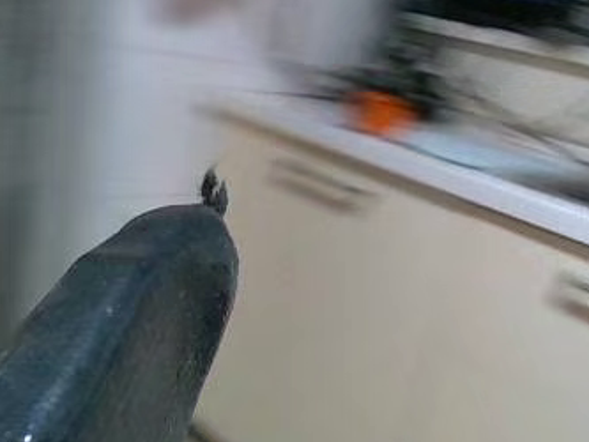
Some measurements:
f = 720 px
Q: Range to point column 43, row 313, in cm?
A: 7.3 centimeters
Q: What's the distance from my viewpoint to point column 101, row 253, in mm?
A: 83 millimeters
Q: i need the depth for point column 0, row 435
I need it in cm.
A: 6.1 centimeters
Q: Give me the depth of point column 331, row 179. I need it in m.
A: 1.066 meters
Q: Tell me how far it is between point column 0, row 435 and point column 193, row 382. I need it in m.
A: 0.033 meters
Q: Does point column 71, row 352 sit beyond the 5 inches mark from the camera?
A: nope
